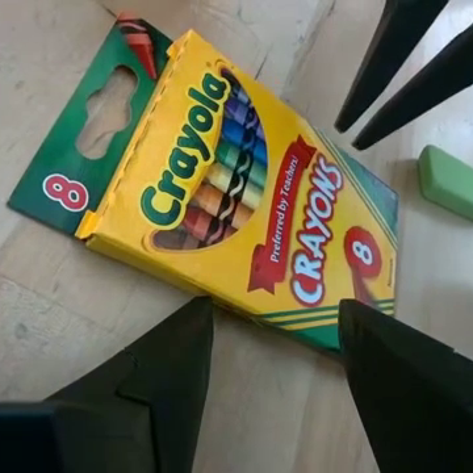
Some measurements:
1. Would a gripper entering from the right border of the photo reach the green eraser sooner than one entering from the left border?
yes
2. If you were moving the green eraser instead, would you move it right or left, as the camera sees it, to put it dead centre?
left
3. If the crayon box @ (222, 199) and the green eraser were each packed in a box cut exactly to size, which box would the green eraser go into, the smaller box or the bigger box?
the smaller box
